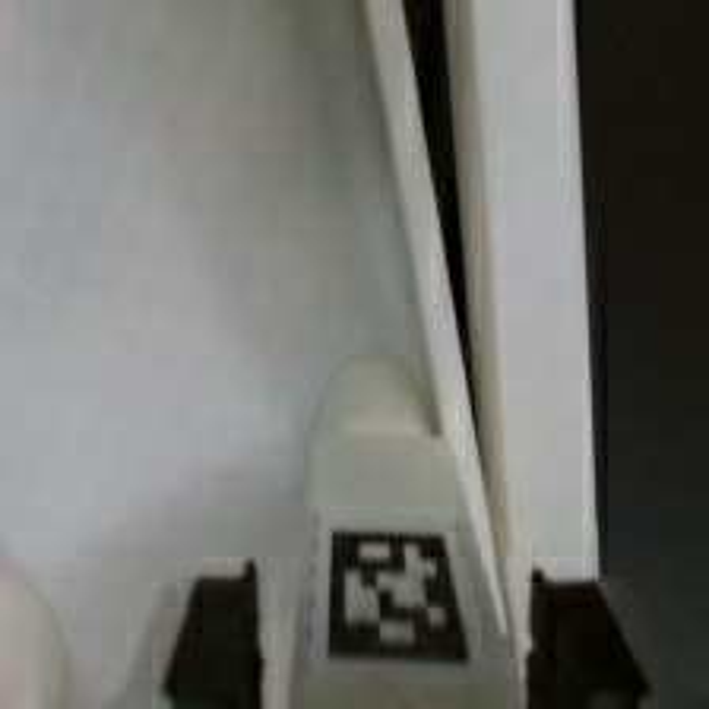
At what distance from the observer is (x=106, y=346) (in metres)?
0.14

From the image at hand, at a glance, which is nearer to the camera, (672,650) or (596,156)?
(596,156)

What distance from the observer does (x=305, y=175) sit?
0.13 m

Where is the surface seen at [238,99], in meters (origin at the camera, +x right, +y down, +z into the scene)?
(-0.030, -0.035, 0.126)

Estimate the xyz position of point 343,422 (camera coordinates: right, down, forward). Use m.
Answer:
(-0.004, 0.011, 0.138)

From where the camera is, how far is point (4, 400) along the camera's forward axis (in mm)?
137

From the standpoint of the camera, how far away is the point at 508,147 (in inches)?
4.12

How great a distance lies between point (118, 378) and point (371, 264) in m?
0.07

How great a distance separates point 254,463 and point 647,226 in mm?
114

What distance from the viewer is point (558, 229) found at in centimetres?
10.7

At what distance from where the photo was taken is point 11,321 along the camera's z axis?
13.3cm

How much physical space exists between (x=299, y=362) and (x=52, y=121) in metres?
0.07

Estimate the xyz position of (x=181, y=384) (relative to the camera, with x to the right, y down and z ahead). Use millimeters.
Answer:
(-49, 5, 137)

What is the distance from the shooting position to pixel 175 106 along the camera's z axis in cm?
12.6

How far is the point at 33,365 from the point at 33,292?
1.1 centimetres

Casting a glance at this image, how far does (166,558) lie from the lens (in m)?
0.14

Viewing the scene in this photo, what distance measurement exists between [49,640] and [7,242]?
6.6 cm

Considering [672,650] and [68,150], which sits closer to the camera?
[68,150]

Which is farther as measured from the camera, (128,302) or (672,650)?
(672,650)

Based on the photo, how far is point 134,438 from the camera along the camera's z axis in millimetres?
139
